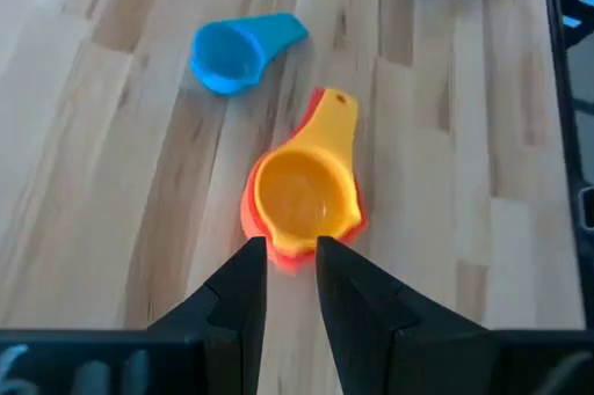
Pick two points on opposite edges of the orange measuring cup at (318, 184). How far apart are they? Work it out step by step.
True size ≈ 8.0 cm
Edges: (275, 149), (364, 221)
Size in the image = sqrt((364 - 275)^2 + (221 - 149)^2) = 114 px
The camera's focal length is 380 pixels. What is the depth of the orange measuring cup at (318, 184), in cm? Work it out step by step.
Depth = focal length * true size / size in the image = 380 * 8.0 / 114 = 26.7 cm
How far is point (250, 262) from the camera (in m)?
0.086
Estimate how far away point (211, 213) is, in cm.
29.9
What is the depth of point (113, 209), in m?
0.283
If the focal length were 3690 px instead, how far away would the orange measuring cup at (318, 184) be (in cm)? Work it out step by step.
Depth = focal length * true size / size in the image = 3690 * 8.0 / 114 = 258.9 cm
